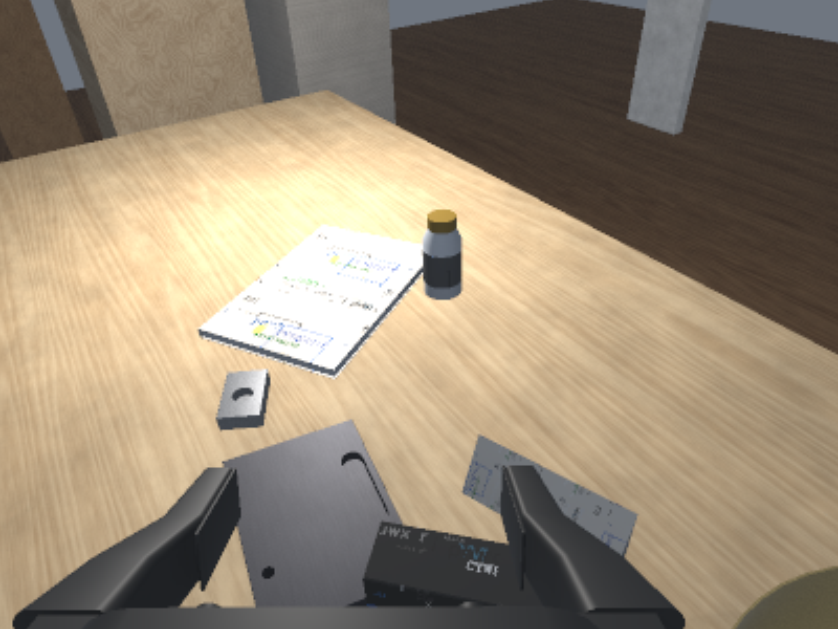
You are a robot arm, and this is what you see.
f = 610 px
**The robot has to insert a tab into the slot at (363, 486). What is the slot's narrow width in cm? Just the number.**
1.7

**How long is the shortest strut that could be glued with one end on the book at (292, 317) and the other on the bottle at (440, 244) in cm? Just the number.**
1.3

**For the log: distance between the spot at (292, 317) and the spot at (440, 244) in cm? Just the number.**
17.2

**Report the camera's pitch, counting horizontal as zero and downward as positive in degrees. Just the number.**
36

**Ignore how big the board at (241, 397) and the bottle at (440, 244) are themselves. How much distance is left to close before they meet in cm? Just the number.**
20.0

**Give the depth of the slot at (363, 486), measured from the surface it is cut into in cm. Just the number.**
0.9

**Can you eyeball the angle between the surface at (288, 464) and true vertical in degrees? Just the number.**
90

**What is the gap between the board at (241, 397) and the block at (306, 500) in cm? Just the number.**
4.9

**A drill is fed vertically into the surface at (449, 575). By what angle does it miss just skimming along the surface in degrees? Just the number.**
90

